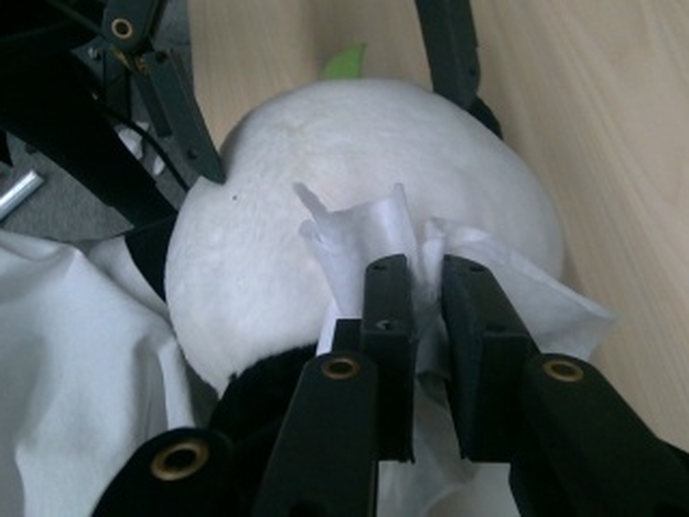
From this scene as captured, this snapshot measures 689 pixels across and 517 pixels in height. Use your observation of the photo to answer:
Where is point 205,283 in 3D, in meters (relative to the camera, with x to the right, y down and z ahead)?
(-0.044, 0.008, 0.154)

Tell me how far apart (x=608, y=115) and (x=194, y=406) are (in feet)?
1.003

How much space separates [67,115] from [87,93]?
2.3 centimetres

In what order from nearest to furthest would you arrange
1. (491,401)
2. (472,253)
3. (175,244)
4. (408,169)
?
1. (491,401)
2. (472,253)
3. (408,169)
4. (175,244)

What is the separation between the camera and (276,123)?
15.7 centimetres

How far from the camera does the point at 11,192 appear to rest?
1.177 metres

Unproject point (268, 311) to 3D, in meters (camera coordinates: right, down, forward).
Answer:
(-0.021, 0.015, 0.131)

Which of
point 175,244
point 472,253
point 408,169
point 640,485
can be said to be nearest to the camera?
point 640,485

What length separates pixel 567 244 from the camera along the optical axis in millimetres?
221

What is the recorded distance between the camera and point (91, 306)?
324 mm

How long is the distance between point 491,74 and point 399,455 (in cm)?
23.5

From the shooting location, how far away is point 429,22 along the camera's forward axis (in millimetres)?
166

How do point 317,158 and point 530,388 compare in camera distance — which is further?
point 317,158

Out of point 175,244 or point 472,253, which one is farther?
point 175,244

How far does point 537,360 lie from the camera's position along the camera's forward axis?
0.067 m

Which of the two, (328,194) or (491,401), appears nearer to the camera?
(491,401)

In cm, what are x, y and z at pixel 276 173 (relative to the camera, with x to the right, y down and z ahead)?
(-2.1, -2.7, 14.9)

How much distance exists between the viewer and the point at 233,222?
15.2 cm

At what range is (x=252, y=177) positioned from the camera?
15.3 cm

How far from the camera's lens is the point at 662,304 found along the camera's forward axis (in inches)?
7.84

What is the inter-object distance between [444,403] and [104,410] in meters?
0.268

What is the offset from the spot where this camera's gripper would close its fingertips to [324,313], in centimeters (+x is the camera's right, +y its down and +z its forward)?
(-2.2, 0.8, 0.9)

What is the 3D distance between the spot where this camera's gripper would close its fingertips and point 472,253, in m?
0.016

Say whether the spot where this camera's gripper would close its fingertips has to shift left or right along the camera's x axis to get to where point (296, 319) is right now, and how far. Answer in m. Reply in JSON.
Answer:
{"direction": "left", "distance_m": 0.029}

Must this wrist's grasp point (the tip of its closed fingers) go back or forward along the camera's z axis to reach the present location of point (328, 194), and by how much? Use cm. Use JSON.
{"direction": "forward", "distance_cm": 3.0}

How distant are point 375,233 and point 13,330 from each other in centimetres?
30.8

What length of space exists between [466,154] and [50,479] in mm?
290
